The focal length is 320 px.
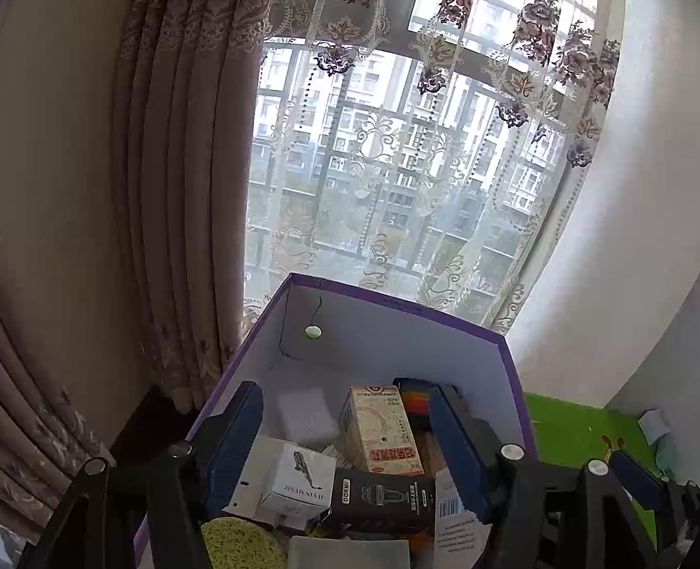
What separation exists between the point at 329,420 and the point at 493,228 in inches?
22.44

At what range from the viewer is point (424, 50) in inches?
19.41

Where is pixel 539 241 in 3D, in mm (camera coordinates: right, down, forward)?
(442, -107, 642)

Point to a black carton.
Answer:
[381, 503]

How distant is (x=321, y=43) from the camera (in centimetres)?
48.7

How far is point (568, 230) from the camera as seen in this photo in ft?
2.292

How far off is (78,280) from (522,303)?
1.021m

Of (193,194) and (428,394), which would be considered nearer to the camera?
(428,394)

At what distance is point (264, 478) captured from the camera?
0.195 meters

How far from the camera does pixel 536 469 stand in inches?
2.53

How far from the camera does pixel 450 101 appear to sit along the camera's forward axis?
526 millimetres

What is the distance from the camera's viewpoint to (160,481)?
2.26 inches

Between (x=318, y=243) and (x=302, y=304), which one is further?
(x=318, y=243)

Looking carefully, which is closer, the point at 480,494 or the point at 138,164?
the point at 480,494

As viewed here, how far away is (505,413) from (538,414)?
0.189 metres

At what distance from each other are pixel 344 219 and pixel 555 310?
572 millimetres

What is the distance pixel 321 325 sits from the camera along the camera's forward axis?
1.121ft

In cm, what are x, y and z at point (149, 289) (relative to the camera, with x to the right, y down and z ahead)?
(-45.5, 0.6, 61.9)
